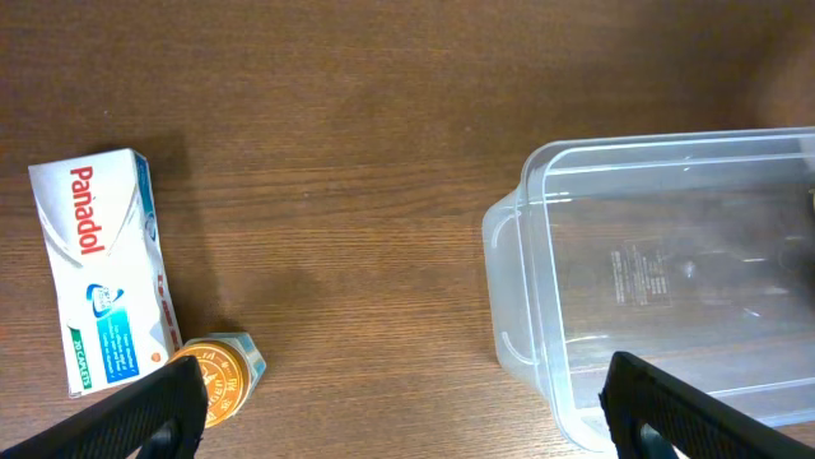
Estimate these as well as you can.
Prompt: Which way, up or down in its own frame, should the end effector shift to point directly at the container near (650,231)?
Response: down

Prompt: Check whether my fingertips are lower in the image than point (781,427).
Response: no

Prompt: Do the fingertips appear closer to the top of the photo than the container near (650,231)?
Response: no

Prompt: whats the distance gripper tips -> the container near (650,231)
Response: 26.6 centimetres

